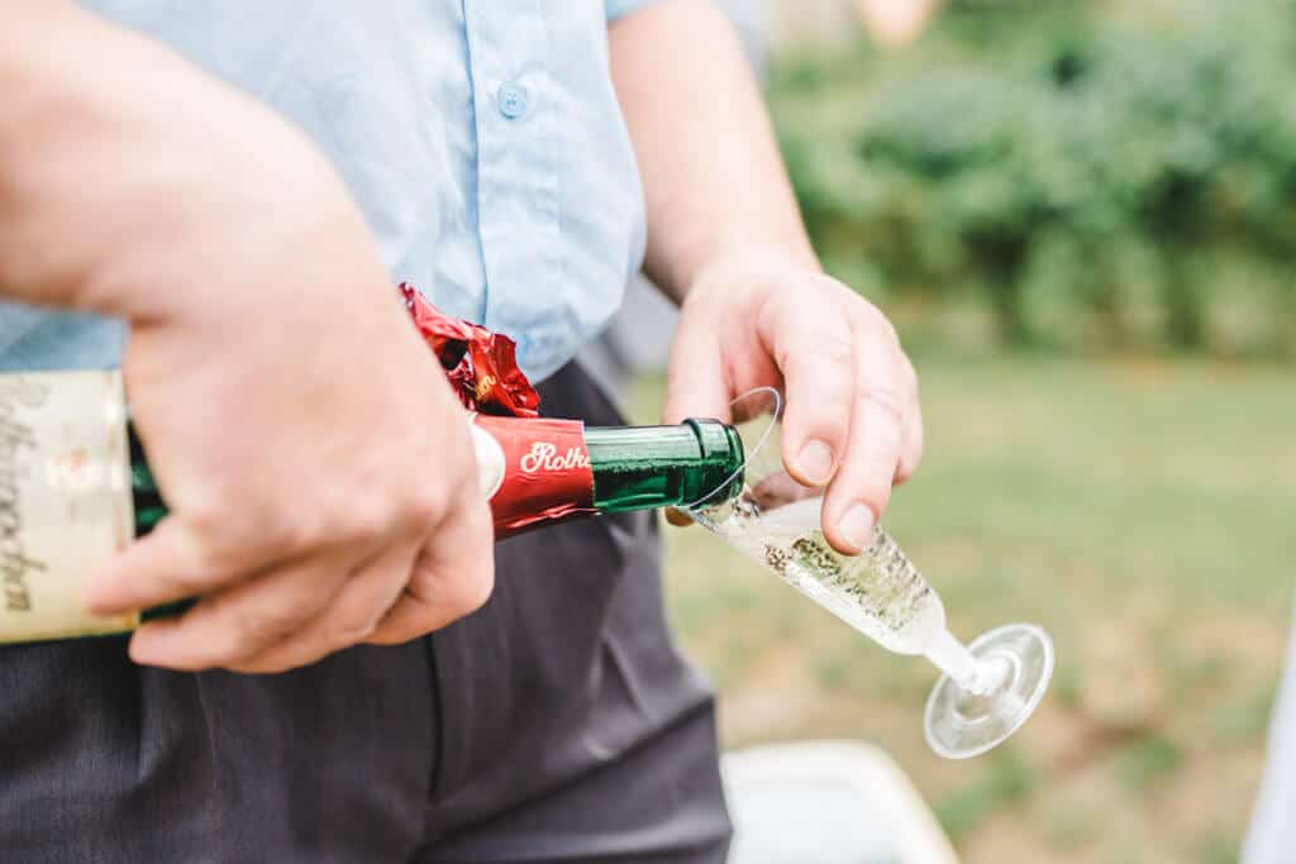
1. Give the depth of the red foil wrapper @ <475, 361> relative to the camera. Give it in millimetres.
Maybe 557mm.
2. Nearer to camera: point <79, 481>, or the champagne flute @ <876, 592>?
Point <79, 481>, it seems.
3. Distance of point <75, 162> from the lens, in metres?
About 0.440m from the camera.
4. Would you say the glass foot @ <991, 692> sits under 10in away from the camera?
nope
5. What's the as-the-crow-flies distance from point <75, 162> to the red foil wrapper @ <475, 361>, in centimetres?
It's about 14.7cm.
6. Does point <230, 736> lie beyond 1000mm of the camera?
nope
